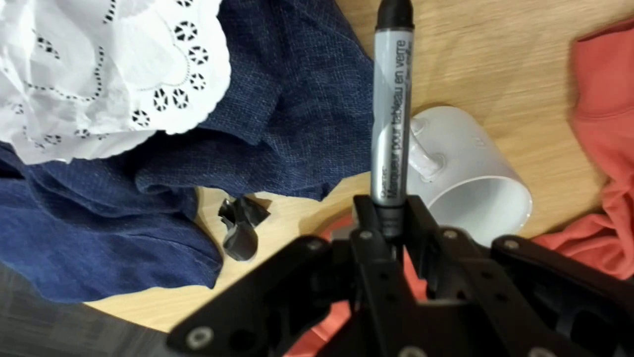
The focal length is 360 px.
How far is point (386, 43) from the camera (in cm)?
13.9
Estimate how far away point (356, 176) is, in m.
0.414
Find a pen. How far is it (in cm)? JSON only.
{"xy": [393, 114], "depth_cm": 14.5}
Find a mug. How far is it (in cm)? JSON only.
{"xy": [453, 144], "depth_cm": 30.9}
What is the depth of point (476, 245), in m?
0.127
